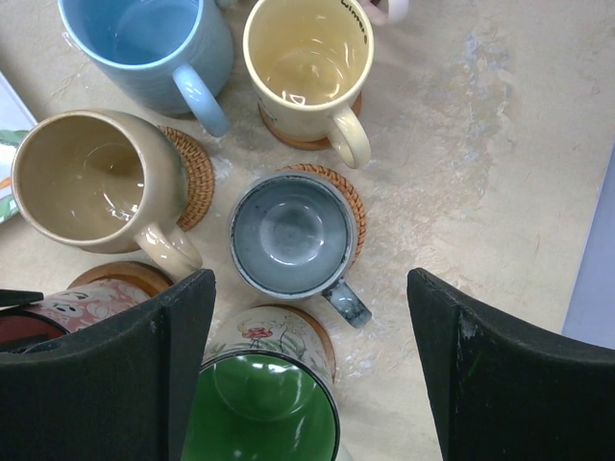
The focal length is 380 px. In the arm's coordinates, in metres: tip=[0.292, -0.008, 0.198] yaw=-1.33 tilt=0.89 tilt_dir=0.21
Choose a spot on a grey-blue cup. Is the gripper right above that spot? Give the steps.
Grey-blue cup: at (289, 231)
Spot straight below the gripper: (305, 252)
Error right in the image ≈ -0.013 m
Error up in the image ≈ 0.018 m
Image right, in the arm's axes = (cos(yaw), sin(yaw)) = (cos(-1.33), sin(-1.33)) = (0.238, -0.971)
Image up, in the arm's axes = (-sin(yaw), cos(yaw)) = (0.971, 0.238)
Move = error right * image right + error up * image up = -0.013 * (0.238, -0.971) + 0.018 * (0.971, 0.238) = (0.014, 0.017) m
New position = tip + move = (0.292, -0.008) + (0.014, 0.017) = (0.306, 0.009) m
Distance to move = sqrt(0.014^2 + 0.017^2) = 0.022 m
Lined up (within 0.02 m)? 0.022 >= 0.02, so no
